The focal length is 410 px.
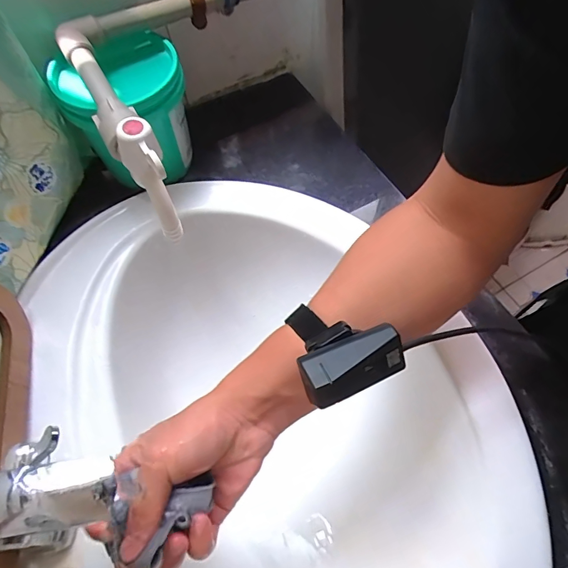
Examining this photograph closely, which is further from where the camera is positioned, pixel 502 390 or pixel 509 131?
pixel 502 390

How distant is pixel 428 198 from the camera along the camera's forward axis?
31.3 centimetres

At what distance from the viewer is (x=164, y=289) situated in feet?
1.535

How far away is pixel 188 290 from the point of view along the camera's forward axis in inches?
18.81

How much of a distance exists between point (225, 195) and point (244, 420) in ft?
0.919

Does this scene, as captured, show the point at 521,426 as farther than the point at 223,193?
No

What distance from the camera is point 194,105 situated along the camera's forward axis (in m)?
0.578

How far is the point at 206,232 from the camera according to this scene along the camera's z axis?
0.470 m

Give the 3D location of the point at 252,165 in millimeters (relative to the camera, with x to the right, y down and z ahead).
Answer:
(-40, -149, 522)

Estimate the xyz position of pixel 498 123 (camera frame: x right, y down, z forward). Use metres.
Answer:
(0.133, -0.099, 0.256)

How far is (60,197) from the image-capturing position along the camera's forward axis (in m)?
0.445

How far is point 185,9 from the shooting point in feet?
1.423

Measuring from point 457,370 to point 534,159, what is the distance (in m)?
0.196

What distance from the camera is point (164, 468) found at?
0.259 metres

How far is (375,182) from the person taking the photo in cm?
49.9

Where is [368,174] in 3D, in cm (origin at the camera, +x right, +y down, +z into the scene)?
(10.5, -13.6, 51.2)

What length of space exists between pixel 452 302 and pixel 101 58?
434mm

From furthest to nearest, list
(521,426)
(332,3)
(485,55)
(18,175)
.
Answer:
1. (332,3)
2. (18,175)
3. (521,426)
4. (485,55)

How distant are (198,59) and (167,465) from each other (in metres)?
0.457

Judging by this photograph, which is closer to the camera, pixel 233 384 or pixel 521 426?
pixel 233 384

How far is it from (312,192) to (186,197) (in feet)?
0.491

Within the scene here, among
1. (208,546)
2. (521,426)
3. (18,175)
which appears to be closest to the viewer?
(208,546)

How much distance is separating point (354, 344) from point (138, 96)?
31.1 centimetres
